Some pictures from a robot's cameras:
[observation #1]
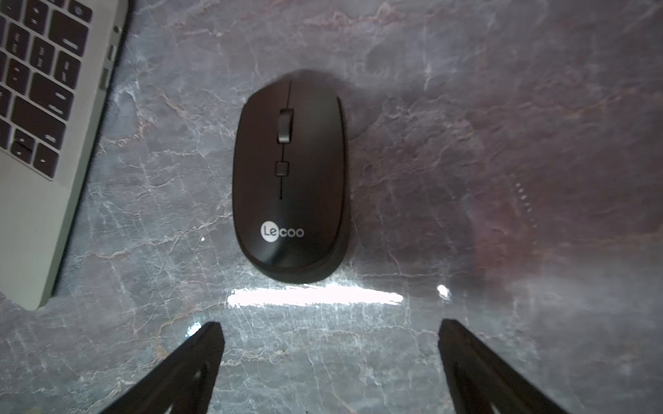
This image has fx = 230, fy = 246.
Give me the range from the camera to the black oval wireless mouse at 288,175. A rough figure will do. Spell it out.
Four inches

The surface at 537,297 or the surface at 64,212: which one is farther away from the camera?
The surface at 64,212

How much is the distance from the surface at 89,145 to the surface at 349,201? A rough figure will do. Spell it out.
Seven inches

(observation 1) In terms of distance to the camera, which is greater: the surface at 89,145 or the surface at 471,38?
The surface at 89,145

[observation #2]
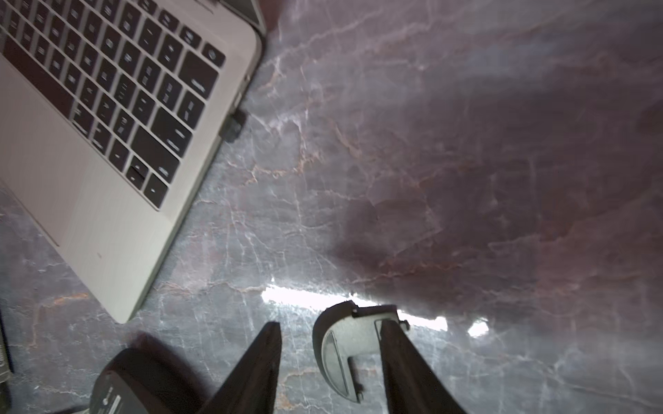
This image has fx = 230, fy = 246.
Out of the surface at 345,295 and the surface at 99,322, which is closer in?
The surface at 345,295

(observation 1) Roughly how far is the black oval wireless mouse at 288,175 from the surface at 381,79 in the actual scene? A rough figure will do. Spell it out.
Three inches

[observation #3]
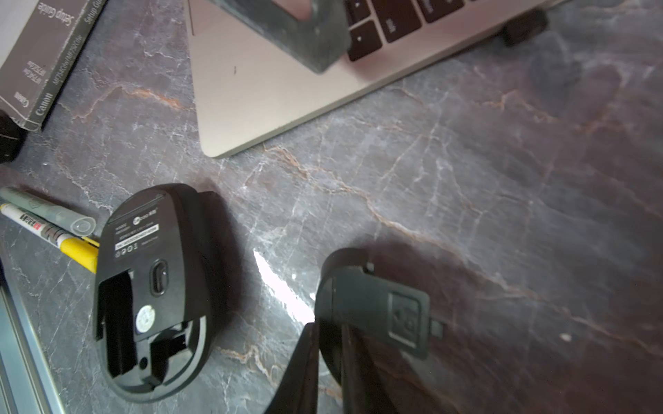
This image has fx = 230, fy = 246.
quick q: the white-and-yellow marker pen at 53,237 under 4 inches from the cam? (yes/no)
No

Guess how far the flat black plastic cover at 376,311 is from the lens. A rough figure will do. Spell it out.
Three inches

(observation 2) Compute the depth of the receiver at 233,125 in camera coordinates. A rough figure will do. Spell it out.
Five inches

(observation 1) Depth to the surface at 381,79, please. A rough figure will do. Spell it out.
Five inches

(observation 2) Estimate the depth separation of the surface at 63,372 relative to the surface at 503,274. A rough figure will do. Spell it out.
Four inches

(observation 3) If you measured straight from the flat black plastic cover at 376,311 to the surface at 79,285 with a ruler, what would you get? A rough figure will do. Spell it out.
Eight inches

